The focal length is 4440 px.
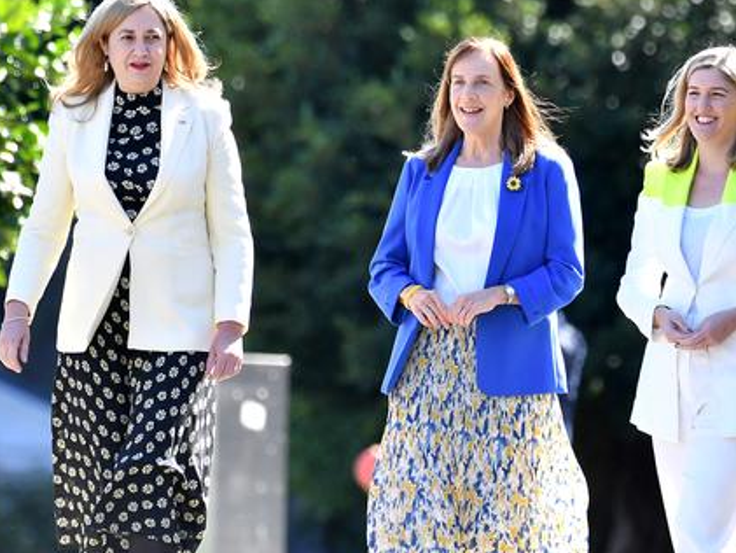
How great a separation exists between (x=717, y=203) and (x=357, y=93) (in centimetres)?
1725

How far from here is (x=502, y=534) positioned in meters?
12.9

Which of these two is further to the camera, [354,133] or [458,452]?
[354,133]

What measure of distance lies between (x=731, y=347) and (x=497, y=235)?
2.60 feet

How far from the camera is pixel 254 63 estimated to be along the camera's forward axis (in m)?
32.0

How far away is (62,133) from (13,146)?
11.8 ft

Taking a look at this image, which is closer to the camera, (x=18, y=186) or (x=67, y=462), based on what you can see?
(x=67, y=462)

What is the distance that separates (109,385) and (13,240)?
4.41 metres

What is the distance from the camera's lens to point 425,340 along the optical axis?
13.1 metres

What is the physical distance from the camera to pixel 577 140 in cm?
2944

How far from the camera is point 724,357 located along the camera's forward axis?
41.7ft

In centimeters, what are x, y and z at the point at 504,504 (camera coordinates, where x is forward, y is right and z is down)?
(1287, 40, 66)

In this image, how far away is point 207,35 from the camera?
3271 centimetres

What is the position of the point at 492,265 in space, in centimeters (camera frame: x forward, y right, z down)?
(1302, 36, -3)

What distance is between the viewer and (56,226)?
12.8m

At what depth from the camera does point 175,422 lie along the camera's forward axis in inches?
476

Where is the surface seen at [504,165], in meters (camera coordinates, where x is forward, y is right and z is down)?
(13.16, 0.40, -0.33)

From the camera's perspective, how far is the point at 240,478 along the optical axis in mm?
17243

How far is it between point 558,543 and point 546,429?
347mm

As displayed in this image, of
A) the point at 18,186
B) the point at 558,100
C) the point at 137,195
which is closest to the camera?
the point at 137,195

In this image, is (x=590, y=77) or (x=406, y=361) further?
(x=590, y=77)

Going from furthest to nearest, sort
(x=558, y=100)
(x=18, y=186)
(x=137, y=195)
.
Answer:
(x=558, y=100) → (x=18, y=186) → (x=137, y=195)

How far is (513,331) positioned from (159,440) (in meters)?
1.34
